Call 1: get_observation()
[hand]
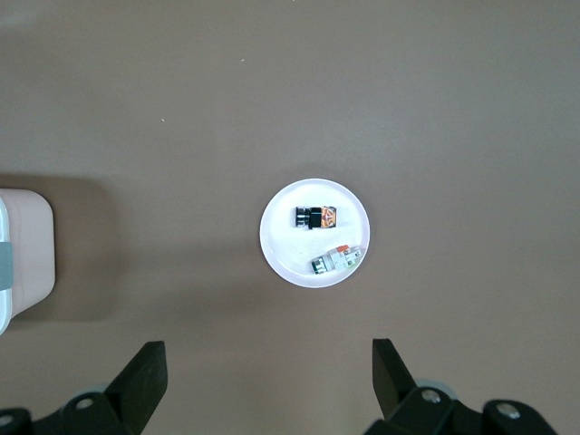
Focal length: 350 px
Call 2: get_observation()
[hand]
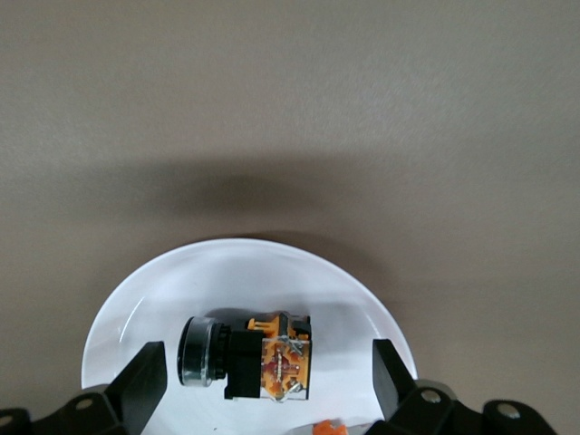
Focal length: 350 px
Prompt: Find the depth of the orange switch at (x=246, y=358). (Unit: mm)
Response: 178 millimetres

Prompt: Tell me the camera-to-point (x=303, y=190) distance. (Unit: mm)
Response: 189 millimetres

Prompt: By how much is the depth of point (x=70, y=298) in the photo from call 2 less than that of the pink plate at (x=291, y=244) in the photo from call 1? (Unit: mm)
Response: 399 millimetres

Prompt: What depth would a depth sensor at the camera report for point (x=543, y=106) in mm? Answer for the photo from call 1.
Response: 589 millimetres

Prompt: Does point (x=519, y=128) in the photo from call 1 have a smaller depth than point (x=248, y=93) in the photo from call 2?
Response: No

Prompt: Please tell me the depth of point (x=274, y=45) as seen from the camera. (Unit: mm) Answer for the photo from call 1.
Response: 583 millimetres

